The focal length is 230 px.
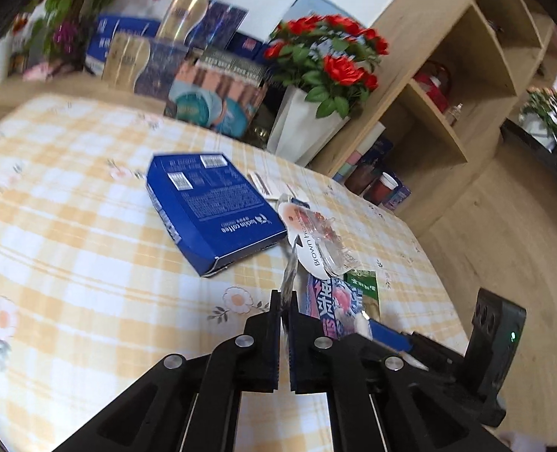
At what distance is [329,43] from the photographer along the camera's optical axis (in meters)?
0.359

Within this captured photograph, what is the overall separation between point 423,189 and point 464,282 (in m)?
0.380

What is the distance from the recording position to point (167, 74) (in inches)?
18.33

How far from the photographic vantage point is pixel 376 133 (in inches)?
21.71

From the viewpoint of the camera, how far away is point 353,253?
0.397 meters

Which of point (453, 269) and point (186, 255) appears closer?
point (186, 255)

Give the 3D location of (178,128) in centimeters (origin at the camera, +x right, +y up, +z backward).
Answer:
(-19.4, 19.1, -39.2)

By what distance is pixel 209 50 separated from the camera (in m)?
0.466

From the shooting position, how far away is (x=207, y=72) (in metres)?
0.377

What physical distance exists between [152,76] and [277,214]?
1.809 ft

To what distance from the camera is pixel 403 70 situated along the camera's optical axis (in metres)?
0.397

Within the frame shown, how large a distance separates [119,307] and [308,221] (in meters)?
0.248

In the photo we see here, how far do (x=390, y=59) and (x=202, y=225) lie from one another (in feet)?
2.050

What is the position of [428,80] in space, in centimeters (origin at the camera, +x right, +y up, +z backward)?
(53.0, 53.2, -56.9)

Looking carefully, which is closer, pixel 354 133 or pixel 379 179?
pixel 354 133

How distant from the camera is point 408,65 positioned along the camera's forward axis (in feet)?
1.261

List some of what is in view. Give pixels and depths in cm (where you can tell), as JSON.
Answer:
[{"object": "blue-pink wrapper", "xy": [332, 299], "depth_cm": 25.5}, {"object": "green-gold tea packet", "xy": [362, 284]}, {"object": "blue coffee box", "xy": [208, 212], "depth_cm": 22.4}, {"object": "thin clear plastic strip", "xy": [290, 273]}]

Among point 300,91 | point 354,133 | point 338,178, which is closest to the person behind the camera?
point 300,91
